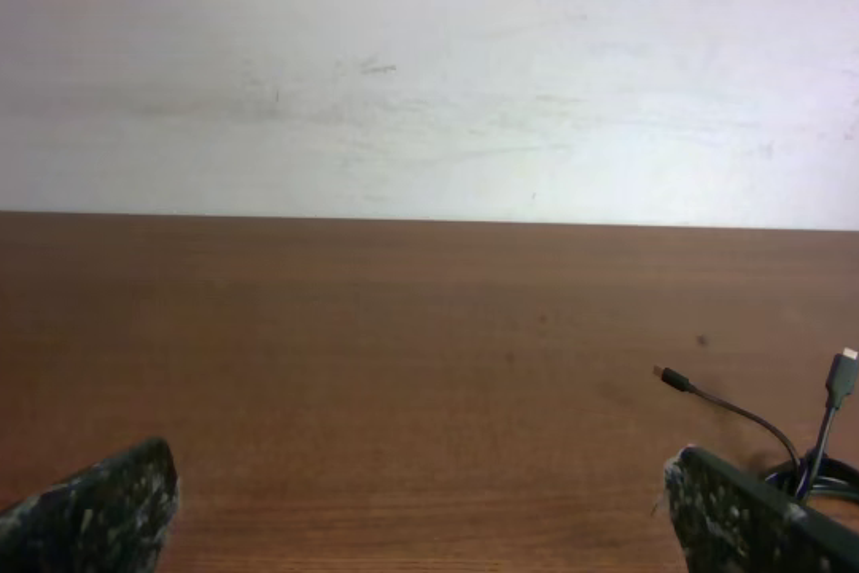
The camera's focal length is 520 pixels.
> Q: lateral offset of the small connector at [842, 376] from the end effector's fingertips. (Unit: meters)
0.239 m right.
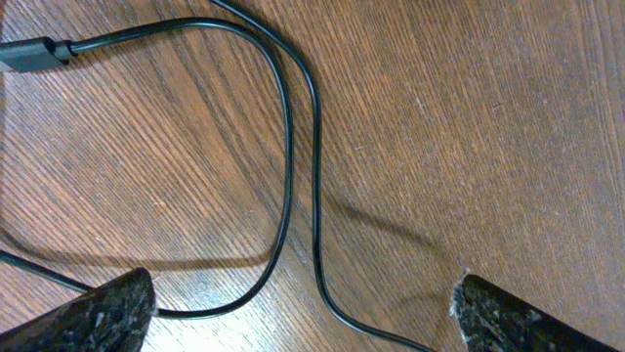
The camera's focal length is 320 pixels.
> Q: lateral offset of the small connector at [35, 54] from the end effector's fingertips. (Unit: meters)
0.092 m left.
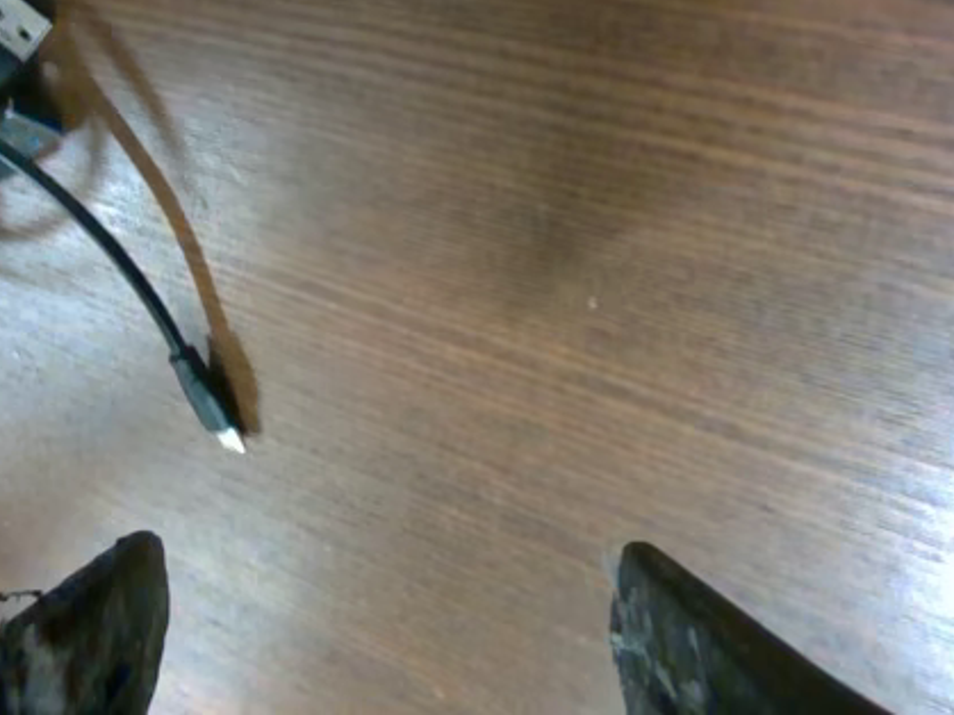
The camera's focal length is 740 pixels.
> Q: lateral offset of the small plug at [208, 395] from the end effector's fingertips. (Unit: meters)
0.044 m left.
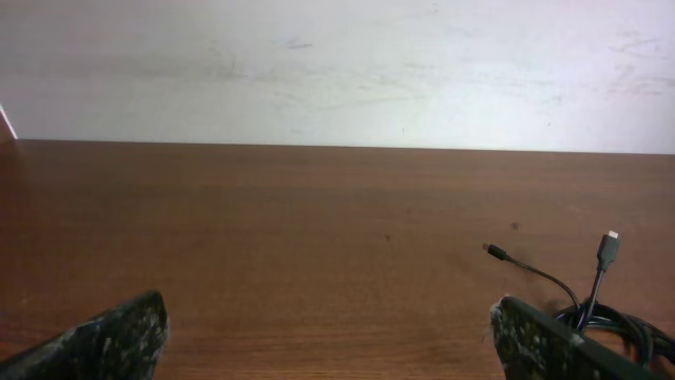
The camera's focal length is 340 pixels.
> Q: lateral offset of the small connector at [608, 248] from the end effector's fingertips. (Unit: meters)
0.240 m right.
